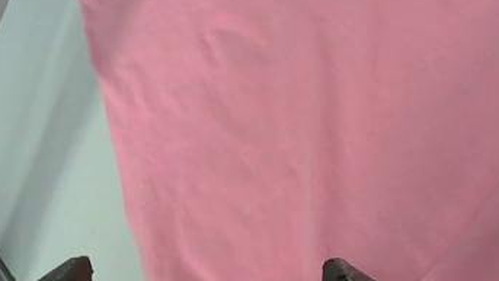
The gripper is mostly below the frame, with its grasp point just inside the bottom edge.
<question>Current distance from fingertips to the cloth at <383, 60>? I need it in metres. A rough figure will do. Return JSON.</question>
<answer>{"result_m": 0.20}</answer>
